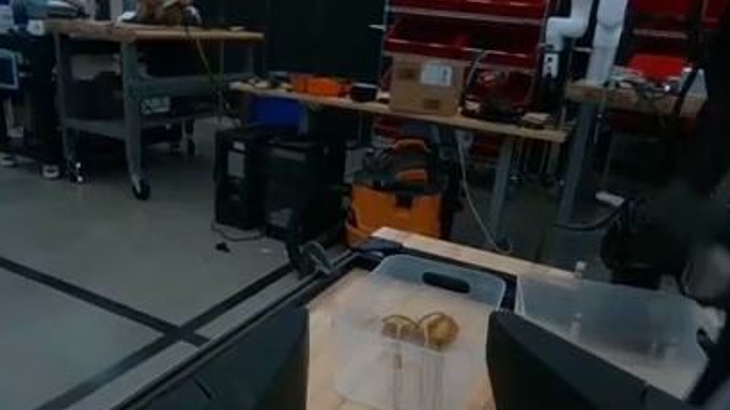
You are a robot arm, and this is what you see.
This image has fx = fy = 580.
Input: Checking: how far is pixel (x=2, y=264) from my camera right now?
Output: about 257.3 centimeters
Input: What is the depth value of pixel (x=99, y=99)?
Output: about 373.4 centimeters
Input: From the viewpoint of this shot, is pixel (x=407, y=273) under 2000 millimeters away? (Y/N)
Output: Y
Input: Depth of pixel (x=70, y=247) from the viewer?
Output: about 278.1 centimeters
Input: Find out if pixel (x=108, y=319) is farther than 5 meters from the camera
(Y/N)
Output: N
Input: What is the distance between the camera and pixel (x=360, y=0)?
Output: about 469.3 centimeters
